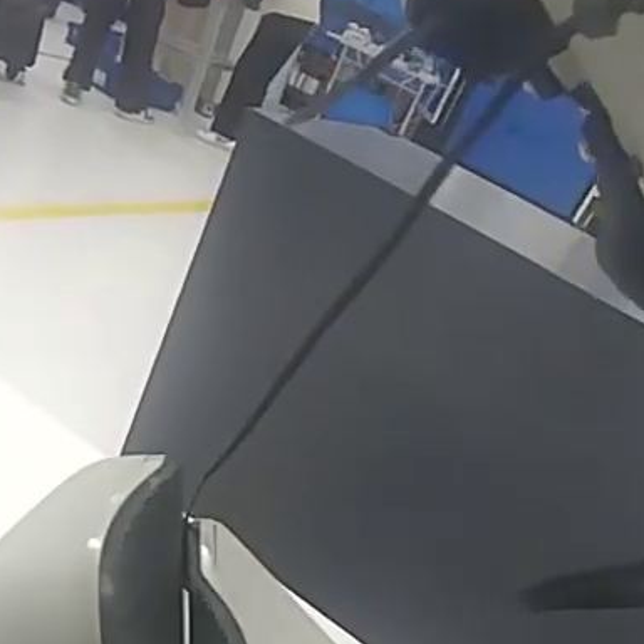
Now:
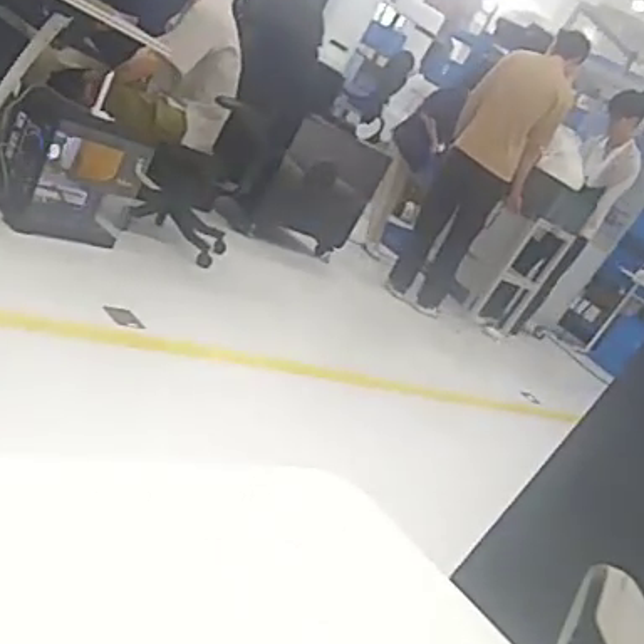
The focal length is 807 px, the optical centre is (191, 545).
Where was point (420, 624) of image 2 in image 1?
[36, 502]
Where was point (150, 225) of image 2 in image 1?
out of view
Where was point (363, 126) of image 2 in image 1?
out of view
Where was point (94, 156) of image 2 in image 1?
out of view
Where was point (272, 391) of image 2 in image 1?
out of view
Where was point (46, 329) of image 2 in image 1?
out of view
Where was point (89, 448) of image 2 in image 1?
out of view
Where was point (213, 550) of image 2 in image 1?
out of view
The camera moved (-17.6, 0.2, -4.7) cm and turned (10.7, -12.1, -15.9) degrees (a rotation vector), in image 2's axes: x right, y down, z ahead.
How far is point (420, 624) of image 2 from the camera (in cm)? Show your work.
Match in image 1: (36, 502)
Lens distortion: small
Corrected for the turn = (36, 502) rotated by (-10.7, 12.1, 15.9) degrees = (203, 634)
Parallax in x = 203 − 420 = -217 px
Pixels from centre = 203 − 191 = 12 px
Depth = (focal length × move right − pixels from centre × move ahead) ÷ parallax = (807 × (-17.6) − 12 × (-4.7)) ÷ (-217) = (-14203.2 − (-56.4)) ÷ (-217) = -14146.8 ÷ (-217) = 65.2 cm
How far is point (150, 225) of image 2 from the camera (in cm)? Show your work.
Match in image 1: out of view, so can't triangulate
Depth by eye ≈ 381.1 cm
